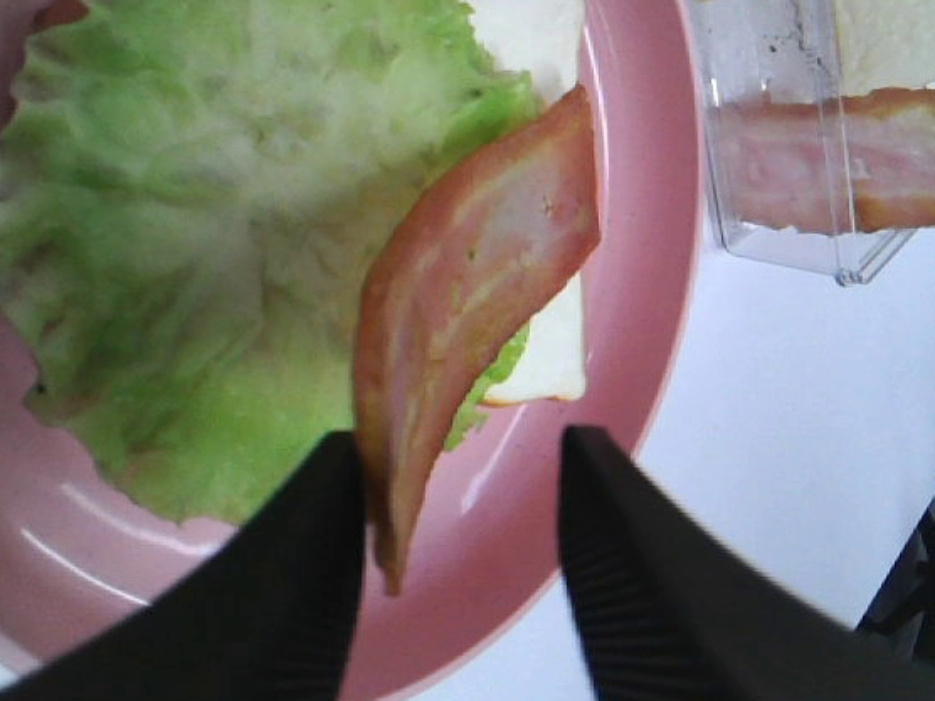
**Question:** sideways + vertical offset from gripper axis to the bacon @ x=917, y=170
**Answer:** 13.4 cm right, 1.3 cm up

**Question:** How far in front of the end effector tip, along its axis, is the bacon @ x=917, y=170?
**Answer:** About 13.3 cm

